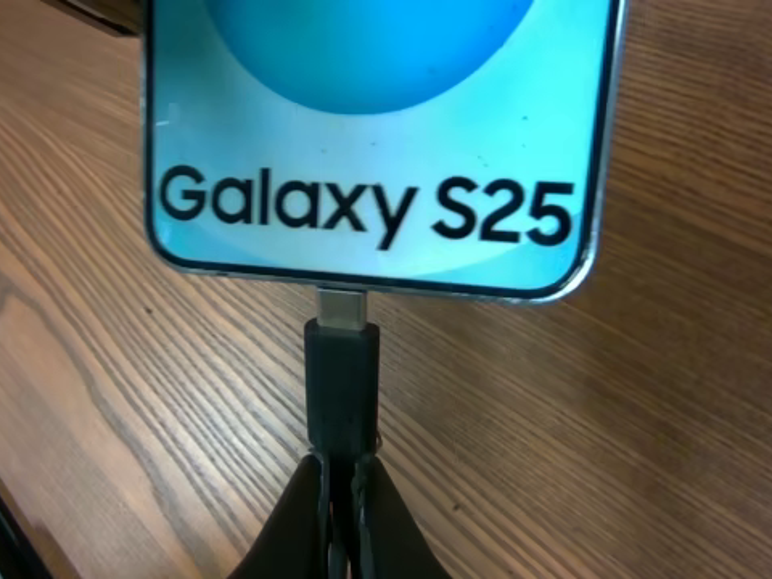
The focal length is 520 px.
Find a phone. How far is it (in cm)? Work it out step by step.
Position in the image: (378, 129)
Edge pixels: (145, 150), (607, 150)
Size in the image = 607 - 145 = 462 px
Real size: about 6.9 cm
Distance from the camera = focal length * real size / size in the image = 520 * 6.9 / 462 = 7.8 cm
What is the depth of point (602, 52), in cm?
6.9
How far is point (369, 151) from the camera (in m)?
0.08
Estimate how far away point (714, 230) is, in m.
0.18
